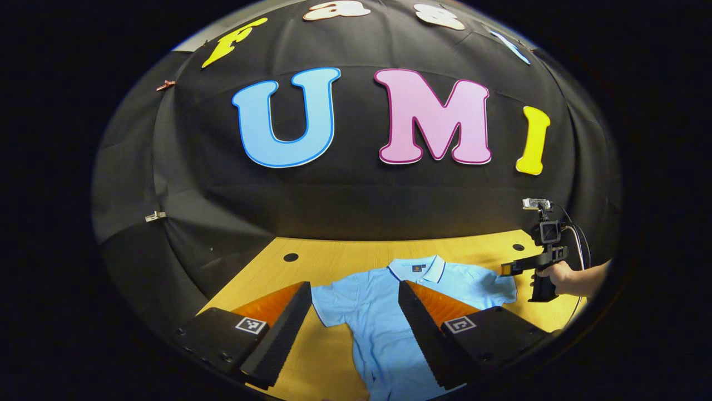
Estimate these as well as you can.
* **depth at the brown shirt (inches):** Not in this picture
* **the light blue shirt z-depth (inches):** 11.3
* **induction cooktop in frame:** False
